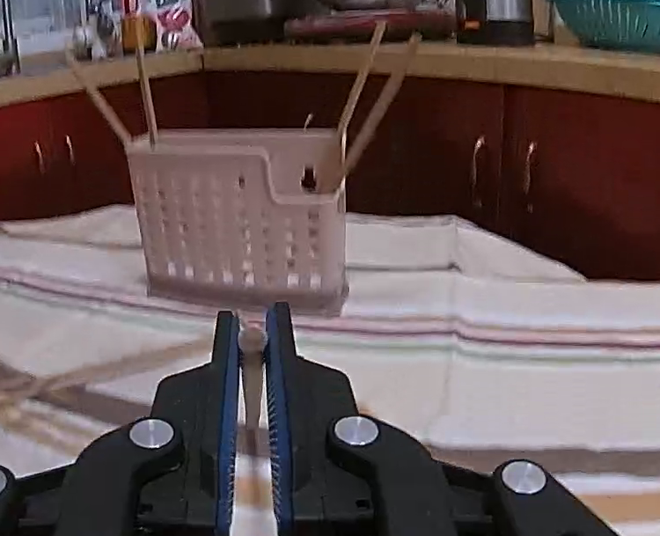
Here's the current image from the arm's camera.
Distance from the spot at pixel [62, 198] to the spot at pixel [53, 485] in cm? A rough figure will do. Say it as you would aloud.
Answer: one hundred two centimetres
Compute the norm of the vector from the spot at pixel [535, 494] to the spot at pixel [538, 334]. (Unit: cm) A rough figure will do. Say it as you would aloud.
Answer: thirty-eight centimetres
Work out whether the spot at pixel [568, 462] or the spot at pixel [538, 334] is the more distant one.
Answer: the spot at pixel [538, 334]
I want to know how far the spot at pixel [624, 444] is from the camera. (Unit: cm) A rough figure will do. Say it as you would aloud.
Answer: thirty centimetres
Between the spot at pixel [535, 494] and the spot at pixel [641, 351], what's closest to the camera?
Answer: the spot at pixel [535, 494]
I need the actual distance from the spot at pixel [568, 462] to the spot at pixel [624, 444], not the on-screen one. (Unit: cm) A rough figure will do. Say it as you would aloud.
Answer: four centimetres
